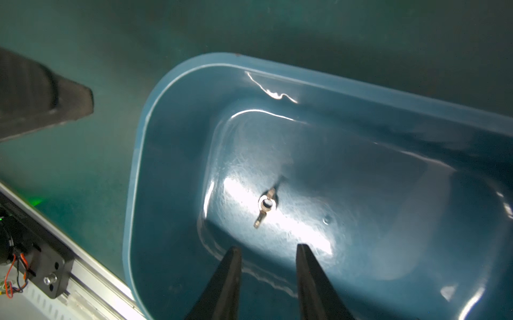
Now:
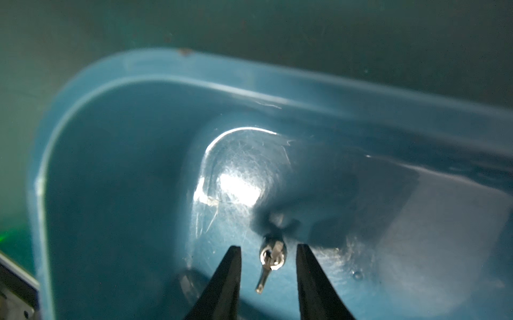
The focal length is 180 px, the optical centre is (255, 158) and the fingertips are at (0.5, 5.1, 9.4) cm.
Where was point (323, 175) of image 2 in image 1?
[304, 145]
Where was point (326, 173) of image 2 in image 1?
[307, 143]
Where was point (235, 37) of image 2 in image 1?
[250, 51]
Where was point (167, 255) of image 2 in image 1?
[190, 202]
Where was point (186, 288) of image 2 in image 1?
[201, 232]
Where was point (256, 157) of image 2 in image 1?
[259, 131]
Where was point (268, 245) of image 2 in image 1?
[265, 195]
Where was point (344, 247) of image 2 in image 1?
[317, 197]
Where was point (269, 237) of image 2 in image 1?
[266, 190]
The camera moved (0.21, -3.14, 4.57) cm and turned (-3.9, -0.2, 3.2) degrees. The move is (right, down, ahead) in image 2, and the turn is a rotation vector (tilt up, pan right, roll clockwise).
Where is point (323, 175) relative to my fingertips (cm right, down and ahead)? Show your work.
In image 1: (304, 145)
Lens distortion: small
Without the rotation = (304, 145) rotated by (3.9, 0.2, -3.2) degrees = (304, 130)
Shift in y = 130 - 175 = -45 px
Pixels from centre = 130 - 158 = -28 px
Depth = (focal length * move down - pixels from centre * move ahead) / shift = (180 * (-3.14) - (-28) * 4.57) / (-45) = (-565.2 - (-127.96)) / (-45) = -437.24 / (-45) = 9.7 cm
Right of the camera = (x - centre x) * depth / focal length = (323 - 255) * 9.7 / 180 = 3.7 cm
Down from the camera = (y - centre y) * depth / focal length = (175 - 158) * 9.7 / 180 = 0.9 cm
From the fingertips = (right, down, depth) - fingertips = (3.7, 0.9, 9.7) - (0.5, 5.1, 9.4) = (3.2, -4.2, 0.3) cm
Would the fingertips close on that exact spot? no
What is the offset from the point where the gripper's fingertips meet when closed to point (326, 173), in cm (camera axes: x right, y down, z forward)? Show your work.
In image 1: (307, 143)
Lens distortion: small
Without the rotation = (307, 143) rotated by (3.9, 0.2, -3.2) degrees = (307, 128)
Shift in y = 128 - 173 = -45 px
Pixels from centre = 128 - 158 = -30 px
Depth = (focal length * move down - pixels from centre * move ahead) / shift = (180 * (-3.14) - (-30) * 4.57) / (-45) = (-565.2 - (-137.1)) / (-45) = -428.1 / (-45) = 9.5 cm
Right of the camera = (x - centre x) * depth / focal length = (326 - 255) * 9.5 / 180 = 3.7 cm
Down from the camera = (y - centre y) * depth / focal length = (173 - 158) * 9.5 / 180 = 0.8 cm
From the fingertips = (right, down, depth) - fingertips = (3.7, 0.8, 9.5) - (0.5, 5.1, 9.4) = (3.2, -4.3, 0.1) cm
Would the fingertips close on that exact spot? no
